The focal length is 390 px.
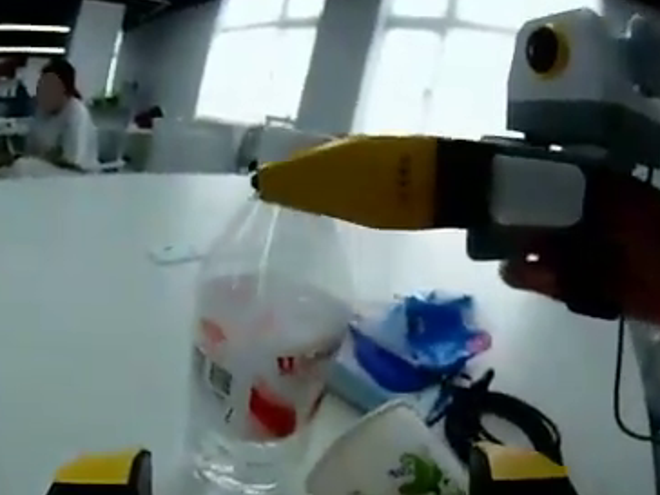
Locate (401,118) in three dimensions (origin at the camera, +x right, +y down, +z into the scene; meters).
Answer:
(0.555, -0.990, 2.811)

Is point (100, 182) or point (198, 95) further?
point (198, 95)

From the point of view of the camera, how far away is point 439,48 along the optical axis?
255.2cm

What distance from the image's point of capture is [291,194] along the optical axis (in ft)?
0.381

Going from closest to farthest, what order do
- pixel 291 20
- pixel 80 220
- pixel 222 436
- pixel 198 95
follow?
pixel 222 436, pixel 80 220, pixel 291 20, pixel 198 95

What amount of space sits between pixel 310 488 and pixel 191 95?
4914 millimetres

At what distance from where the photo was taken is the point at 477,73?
7.911 ft

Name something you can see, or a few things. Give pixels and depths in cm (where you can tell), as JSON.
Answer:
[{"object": "blue packet", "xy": [417, 334], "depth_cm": 34.3}, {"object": "clear plastic bottle", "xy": [254, 368]}, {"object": "coiled black cable", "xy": [508, 414]}]

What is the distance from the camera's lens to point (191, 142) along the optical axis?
5.247ft

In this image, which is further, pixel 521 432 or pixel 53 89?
pixel 53 89

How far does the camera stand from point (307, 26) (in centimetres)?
323.5

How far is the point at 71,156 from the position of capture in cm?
164.3

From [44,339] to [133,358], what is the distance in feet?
0.256

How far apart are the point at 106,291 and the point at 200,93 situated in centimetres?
452.1

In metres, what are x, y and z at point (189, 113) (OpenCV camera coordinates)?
(-1.689, -1.696, 4.336)

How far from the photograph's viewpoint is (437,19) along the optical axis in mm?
2521

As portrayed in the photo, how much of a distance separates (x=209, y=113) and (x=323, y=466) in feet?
14.825

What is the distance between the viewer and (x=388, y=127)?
2879 mm
